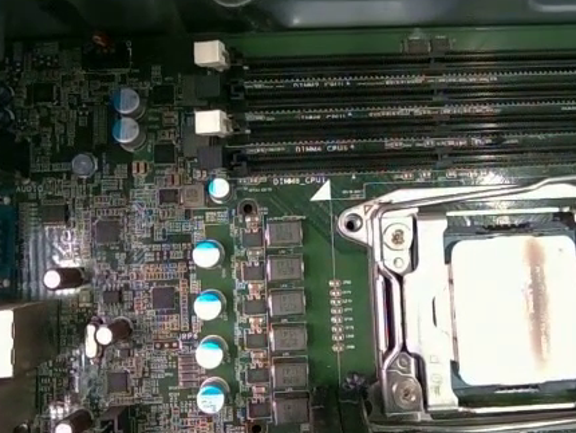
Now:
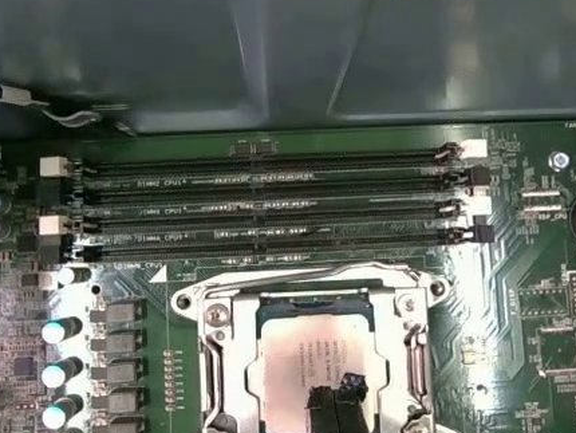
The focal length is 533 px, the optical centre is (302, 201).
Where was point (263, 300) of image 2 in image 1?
[450, 220]
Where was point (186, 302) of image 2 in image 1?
[356, 223]
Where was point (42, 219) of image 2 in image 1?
[197, 116]
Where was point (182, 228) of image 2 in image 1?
[347, 137]
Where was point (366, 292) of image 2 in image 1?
[568, 212]
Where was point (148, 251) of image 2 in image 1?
[308, 163]
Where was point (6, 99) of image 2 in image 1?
out of view
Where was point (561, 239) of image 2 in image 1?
out of view
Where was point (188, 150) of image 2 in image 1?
[351, 47]
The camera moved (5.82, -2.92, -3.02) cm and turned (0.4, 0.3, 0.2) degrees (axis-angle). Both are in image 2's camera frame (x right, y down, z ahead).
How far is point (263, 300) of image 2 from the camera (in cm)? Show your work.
In image 1: (450, 220)
Lens distortion: small
Without the rotation = (450, 220) rotated by (-0.4, -0.3, -0.2) degrees = (447, 223)
Shift in x = 447 - 263 = 184 px
Pixels from centre = 447 - 302 = 145 px
Depth = (focal length · move right - pixels from centre · move ahead) / shift = (533 · 5.82 - 145 · (-3.02)) / 184 = (3102.06 - (-437.9)) / 184 = 3539.96 / 184 = 19.2 cm
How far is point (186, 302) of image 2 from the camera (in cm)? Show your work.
In image 1: (356, 223)
Lens distortion: small
Without the rotation = (356, 223) rotated by (-0.4, -0.3, -0.2) degrees = (353, 227)
Shift in x = 353 - 186 = 167 px
Pixels from centre = 353 - 302 = 51 px
Depth = (focal length · move right - pixels from centre · move ahead) / shift = (533 · 5.82 - 51 · (-3.02)) / 167 = (3102.06 - (-154.02)) / 167 = 3256.08 / 167 = 19.5 cm
